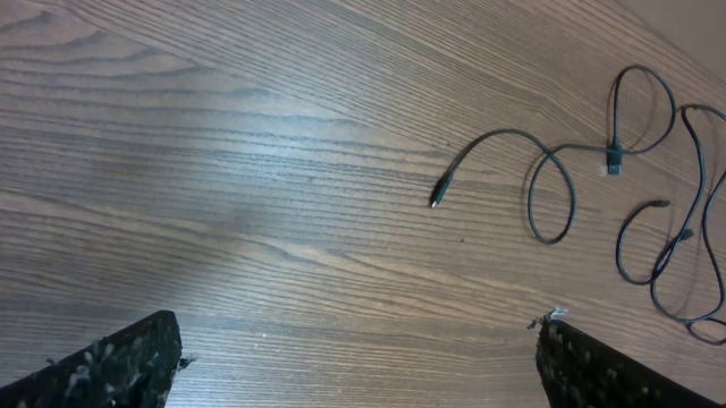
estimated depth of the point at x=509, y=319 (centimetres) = 44.0
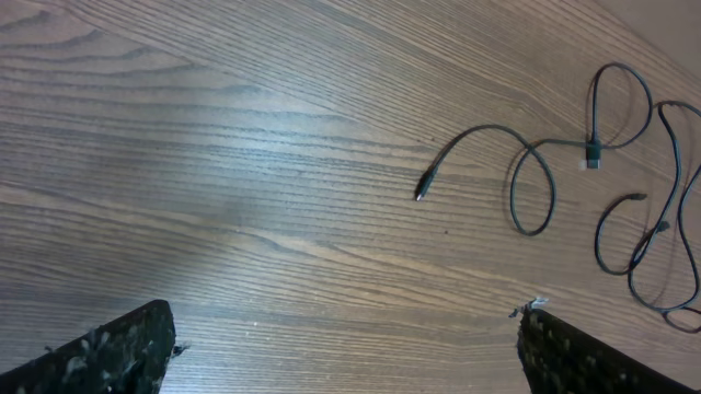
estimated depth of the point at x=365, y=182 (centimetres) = 35.3
